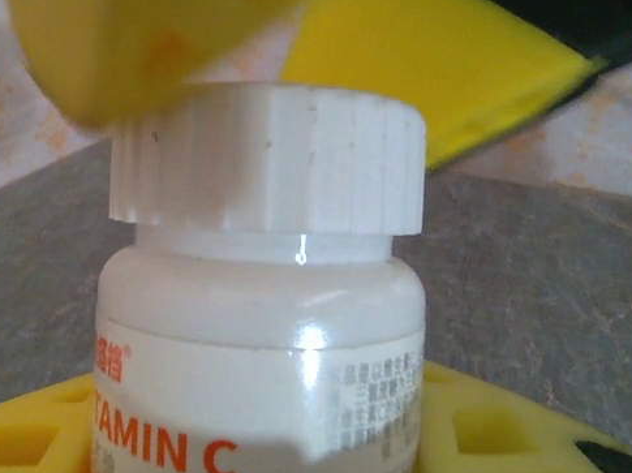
The spot occupied by the white ribbed cap at (256,158) is where the white bottle at (261,325) needs to end up; what move in the camera's left/right, up/down and forward/back directions gets it there? I need it in centimetres.
=> 0 centimetres to the left / 2 centimetres up / 0 centimetres forward.
Is the white ribbed cap at (256,158) over 4 centimetres across?
=> No.
